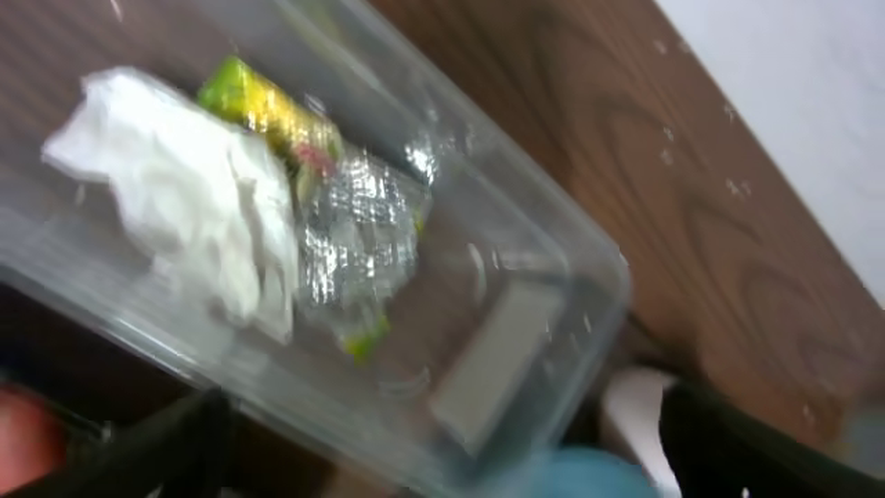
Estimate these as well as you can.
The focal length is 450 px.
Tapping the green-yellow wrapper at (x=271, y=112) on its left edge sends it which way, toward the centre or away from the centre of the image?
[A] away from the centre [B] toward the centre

[B] toward the centre

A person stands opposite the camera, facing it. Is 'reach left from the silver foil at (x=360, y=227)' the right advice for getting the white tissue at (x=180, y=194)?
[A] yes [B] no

[B] no

